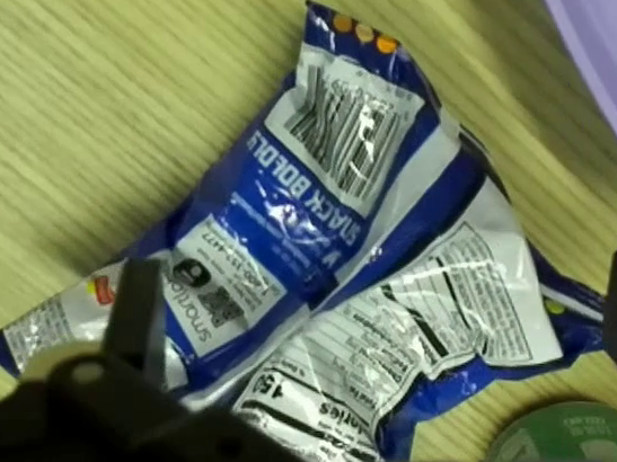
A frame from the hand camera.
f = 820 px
1. Which lies at the greater depth: the point at (477,178) or the point at (126,203)? Answer in JSON.
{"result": "point at (126,203)"}
2. Range to the point at (64,308) in centimetres? Answer in JSON.
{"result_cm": 21.7}
3. Distance from camera to the point at (43,313): does it exceed 9.3 cm? Answer in JSON.
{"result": true}
4. Depth reading at the point at (262,177) in centimetres? Answer in JSON.
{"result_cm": 21.6}
5. camera to the point at (463,314) distance pls
[centimetres] Answer in JSON.
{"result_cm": 21.6}
